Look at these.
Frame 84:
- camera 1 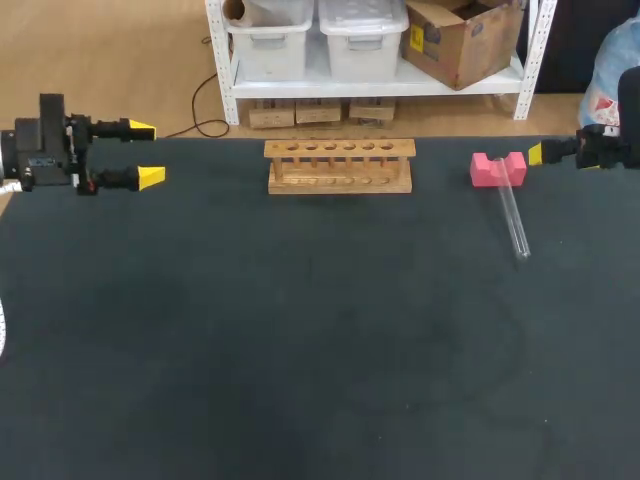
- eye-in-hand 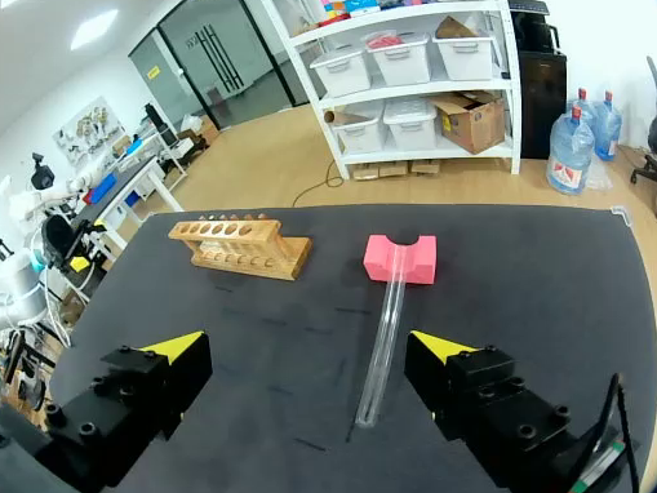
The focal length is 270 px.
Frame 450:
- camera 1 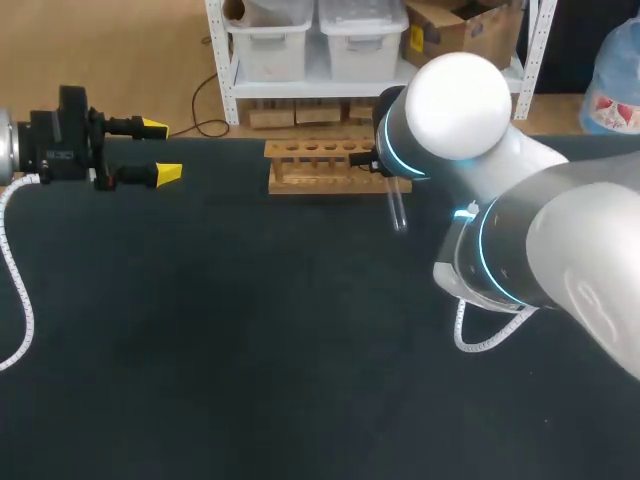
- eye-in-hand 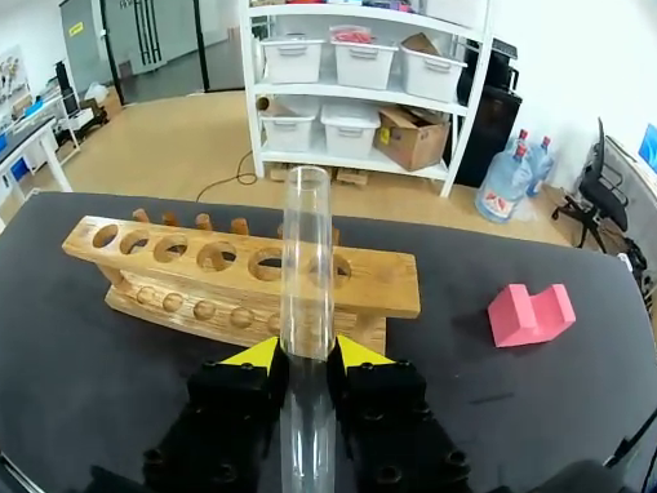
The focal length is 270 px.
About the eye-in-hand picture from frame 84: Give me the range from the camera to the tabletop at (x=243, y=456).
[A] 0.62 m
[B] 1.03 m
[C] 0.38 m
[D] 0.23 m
D

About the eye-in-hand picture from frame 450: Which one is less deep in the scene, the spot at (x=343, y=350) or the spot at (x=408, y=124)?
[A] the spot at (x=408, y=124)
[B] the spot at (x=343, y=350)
B

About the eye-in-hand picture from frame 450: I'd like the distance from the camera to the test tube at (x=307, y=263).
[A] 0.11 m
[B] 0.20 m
A

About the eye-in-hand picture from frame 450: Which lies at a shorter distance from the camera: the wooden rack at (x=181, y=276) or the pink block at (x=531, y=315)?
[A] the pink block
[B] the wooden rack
B

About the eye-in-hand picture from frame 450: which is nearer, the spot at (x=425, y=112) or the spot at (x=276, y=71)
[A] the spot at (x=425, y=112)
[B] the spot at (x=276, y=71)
B

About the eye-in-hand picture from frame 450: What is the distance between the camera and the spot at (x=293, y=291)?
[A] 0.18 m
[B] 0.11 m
B

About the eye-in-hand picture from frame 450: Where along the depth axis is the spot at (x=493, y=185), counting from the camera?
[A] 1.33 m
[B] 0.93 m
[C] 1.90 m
A

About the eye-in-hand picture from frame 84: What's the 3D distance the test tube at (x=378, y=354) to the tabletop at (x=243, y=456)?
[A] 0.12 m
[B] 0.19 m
B

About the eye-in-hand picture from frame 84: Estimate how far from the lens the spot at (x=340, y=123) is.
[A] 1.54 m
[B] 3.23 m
A

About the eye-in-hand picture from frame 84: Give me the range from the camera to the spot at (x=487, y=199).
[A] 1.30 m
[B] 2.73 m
A

